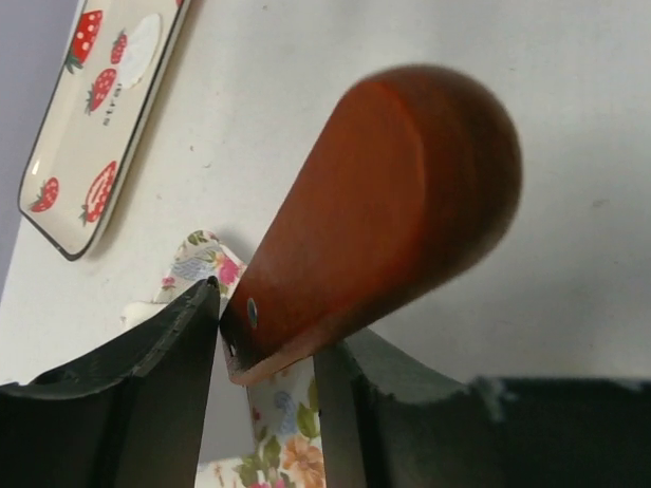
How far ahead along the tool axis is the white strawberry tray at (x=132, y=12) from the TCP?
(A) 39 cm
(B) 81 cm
A

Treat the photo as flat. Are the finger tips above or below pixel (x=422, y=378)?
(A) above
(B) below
A

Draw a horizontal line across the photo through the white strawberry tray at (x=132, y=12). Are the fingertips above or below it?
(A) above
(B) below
B

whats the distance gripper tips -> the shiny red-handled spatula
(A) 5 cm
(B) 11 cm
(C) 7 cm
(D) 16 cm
B

